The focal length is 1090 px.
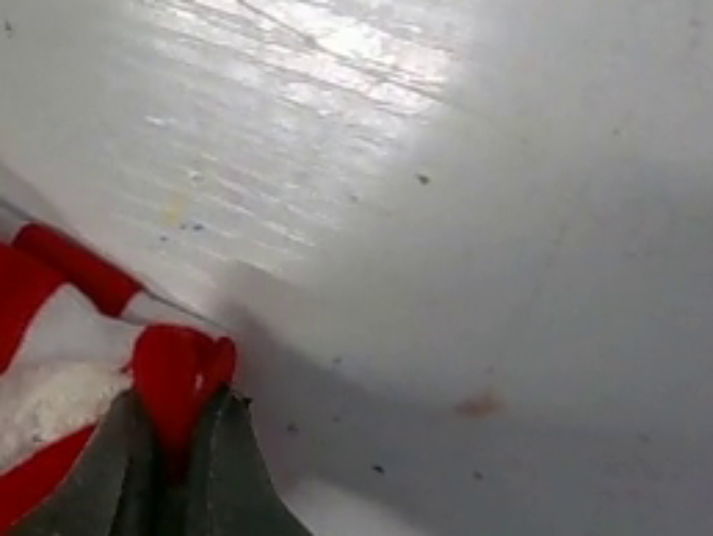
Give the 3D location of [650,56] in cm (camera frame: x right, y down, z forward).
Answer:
(3.0, -2.2, 11.7)

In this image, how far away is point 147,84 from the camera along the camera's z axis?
0.14m

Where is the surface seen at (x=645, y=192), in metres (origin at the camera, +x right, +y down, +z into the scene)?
(0.031, -0.008, 0.123)

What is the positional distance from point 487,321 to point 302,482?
0.04 m

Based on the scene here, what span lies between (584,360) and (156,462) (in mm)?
53

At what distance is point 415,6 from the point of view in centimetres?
12.3

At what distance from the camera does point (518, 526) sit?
0.15m

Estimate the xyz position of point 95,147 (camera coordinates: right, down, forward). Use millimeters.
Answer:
(-36, -16, 145)

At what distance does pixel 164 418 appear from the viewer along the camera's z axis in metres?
0.14

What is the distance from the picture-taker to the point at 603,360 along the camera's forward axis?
133 millimetres

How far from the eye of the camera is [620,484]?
13.9 centimetres

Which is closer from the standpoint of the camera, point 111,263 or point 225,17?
point 225,17

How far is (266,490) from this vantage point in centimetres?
10.6

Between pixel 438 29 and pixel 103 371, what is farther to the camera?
pixel 103 371

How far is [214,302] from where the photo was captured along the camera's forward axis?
148 mm

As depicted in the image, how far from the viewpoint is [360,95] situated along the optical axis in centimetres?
12.9

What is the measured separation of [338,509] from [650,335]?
5.2 centimetres

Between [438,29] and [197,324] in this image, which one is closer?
[438,29]

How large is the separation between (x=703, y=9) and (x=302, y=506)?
0.282 feet

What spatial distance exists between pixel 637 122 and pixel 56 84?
0.07 metres

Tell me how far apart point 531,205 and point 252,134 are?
0.04m
